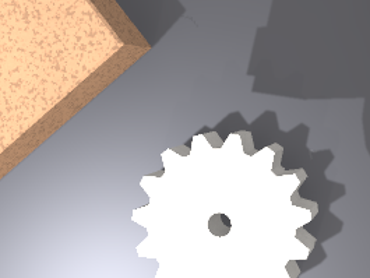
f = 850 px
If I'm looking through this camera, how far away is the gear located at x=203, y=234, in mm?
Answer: About 233 mm
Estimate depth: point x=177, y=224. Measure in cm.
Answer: About 23.5 cm
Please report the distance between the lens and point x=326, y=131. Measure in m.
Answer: About 0.237 m
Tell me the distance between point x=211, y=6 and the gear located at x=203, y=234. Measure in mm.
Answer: About 65 mm
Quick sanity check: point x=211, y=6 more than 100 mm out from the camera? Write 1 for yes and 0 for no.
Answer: 1
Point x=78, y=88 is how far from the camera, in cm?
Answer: About 23.4 cm
